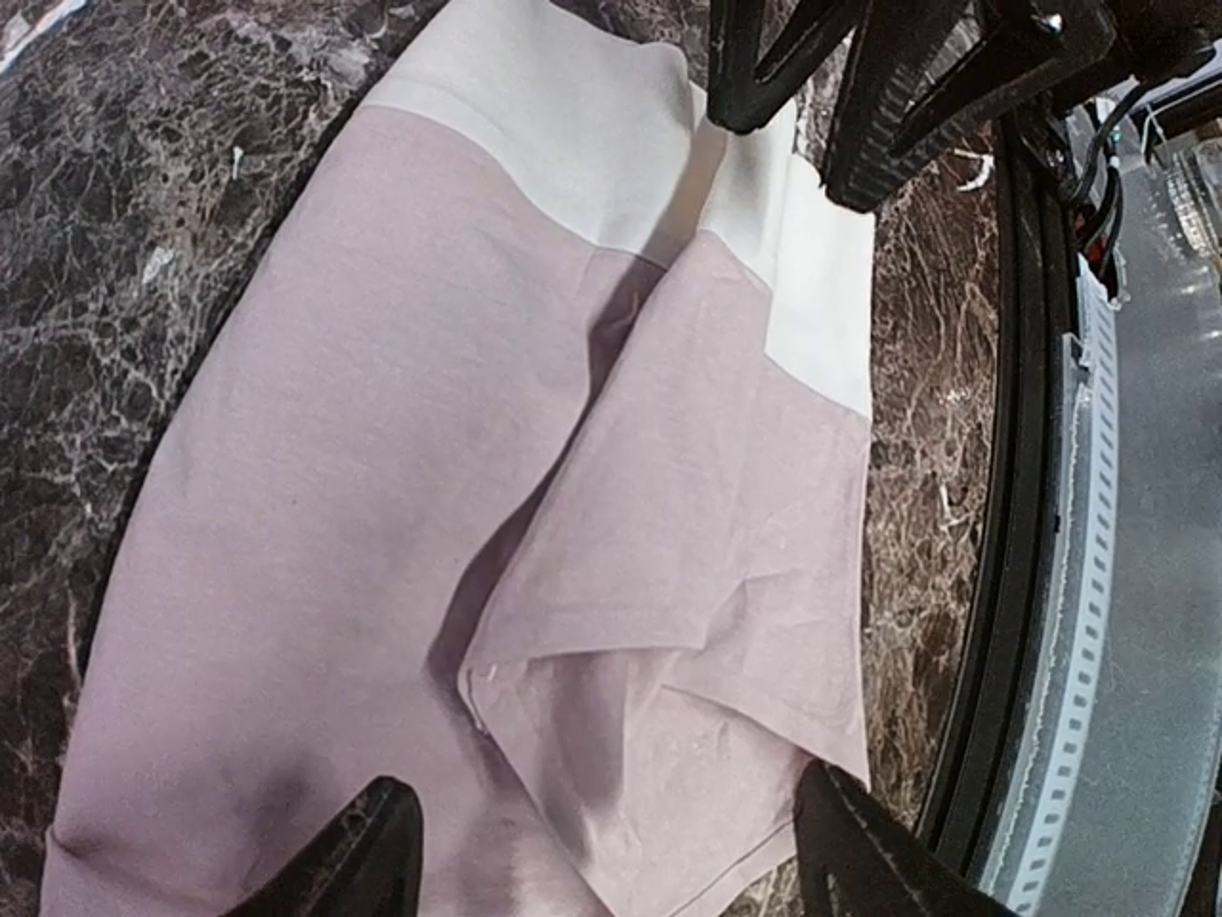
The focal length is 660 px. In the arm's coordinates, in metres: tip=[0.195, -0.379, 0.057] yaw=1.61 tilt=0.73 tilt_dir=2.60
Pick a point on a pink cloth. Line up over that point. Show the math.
Pink cloth: at (493, 530)
Where the gripper would land: (524, 748)
Gap right in the picture ≈ -0.006 m
Gap up in the picture ≈ 0.047 m
Picture right, in the arm's axes = (cos(yaw), sin(yaw)) = (cos(1.61), sin(1.61)) = (-0.039, 0.999)
Picture up, in the arm's axes = (-sin(yaw), cos(yaw)) = (-0.999, -0.039)
Move = gap right × picture right + gap up × picture up = -0.006 × (-0.039, 0.999) + 0.047 × (-0.999, -0.039) = (-0.047, -0.008) m
New position = tip + move = (0.195, -0.379) + (-0.047, -0.008) = (0.148, -0.387) m
Distance to move = √((-0.047)² + (-0.008)²) = 0.048 m
Already lined up (within 0.02 m)? 0.048 ≥ 0.02, so no
